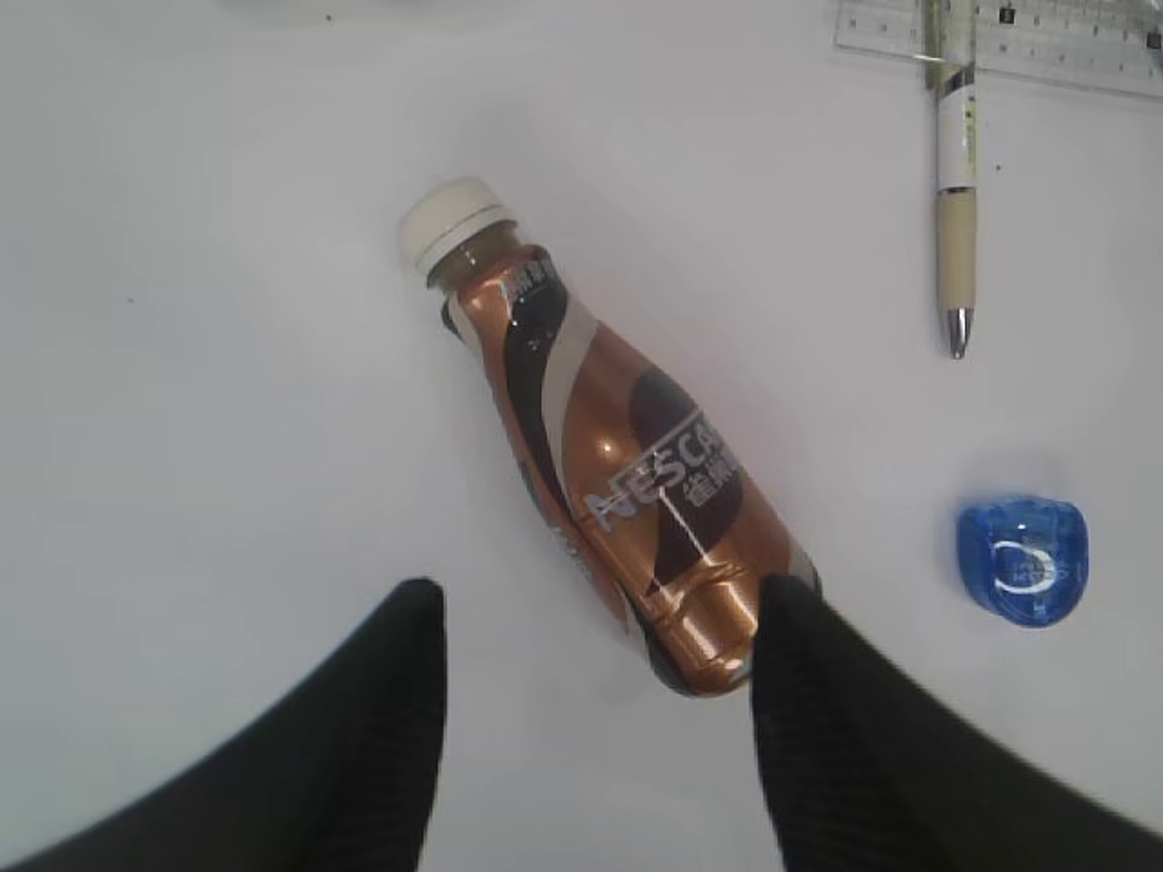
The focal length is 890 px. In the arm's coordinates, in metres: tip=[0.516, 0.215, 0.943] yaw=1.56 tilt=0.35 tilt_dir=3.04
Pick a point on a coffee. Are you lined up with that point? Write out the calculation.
Coffee: pixel (607, 471)
Going straight down, the gripper lands at: (576, 513)
Gap right in the picture ≈ 0.008 m
Gap up in the picture ≈ 0.012 m
Picture right, in the arm's axes = (cos(yaw), sin(yaw)) = (cos(1.56), sin(1.56)) = (0.011, 1.000)
Picture up, in the arm's axes = (-sin(yaw), cos(yaw)) = (-1.000, 0.011)
Move = gap right × picture right + gap up × picture up = 0.008 × (0.011, 1.000) + 0.012 × (-1.000, 0.011) = (-0.012, 0.008) m
Target = tip + move = (0.516, 0.215) + (-0.012, 0.008) = (0.504, 0.223) m
Distance to move = √((-0.012)² + 0.008²) = 0.014 m
Lined up (within 0.02 m)? 0.014 < 0.02, so yes
